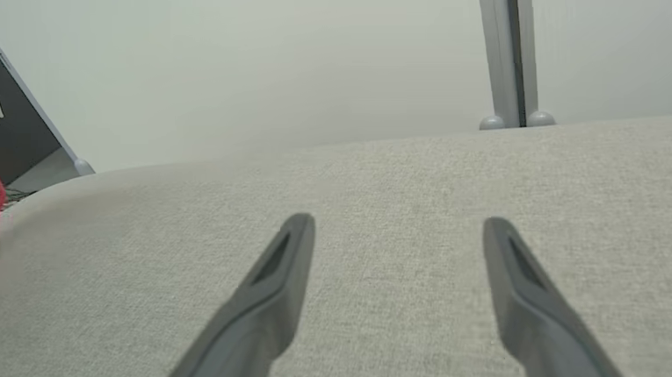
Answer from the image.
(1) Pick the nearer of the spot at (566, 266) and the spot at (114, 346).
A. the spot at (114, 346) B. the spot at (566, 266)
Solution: B. the spot at (566, 266)
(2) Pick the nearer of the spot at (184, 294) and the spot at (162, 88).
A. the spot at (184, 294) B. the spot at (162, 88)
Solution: A. the spot at (184, 294)
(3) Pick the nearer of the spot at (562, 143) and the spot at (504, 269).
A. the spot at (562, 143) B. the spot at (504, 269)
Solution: B. the spot at (504, 269)
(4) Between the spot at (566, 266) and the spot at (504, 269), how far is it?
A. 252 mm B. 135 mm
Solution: B. 135 mm
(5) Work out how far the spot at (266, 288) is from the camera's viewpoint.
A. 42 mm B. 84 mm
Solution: B. 84 mm
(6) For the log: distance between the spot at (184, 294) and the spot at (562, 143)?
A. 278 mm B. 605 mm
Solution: A. 278 mm
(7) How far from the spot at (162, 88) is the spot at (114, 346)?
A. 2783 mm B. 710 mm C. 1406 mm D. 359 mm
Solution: B. 710 mm
